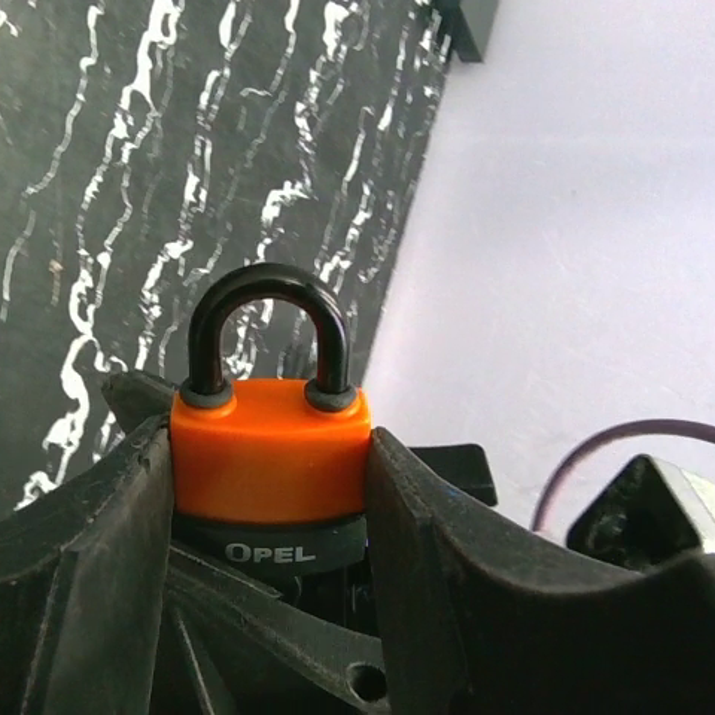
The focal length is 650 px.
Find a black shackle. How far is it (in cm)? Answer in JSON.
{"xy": [261, 282], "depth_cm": 12.3}
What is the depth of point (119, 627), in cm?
9.4
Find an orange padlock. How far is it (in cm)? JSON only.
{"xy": [270, 435], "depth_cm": 13.0}
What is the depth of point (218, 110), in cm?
39.8
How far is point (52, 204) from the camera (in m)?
0.313
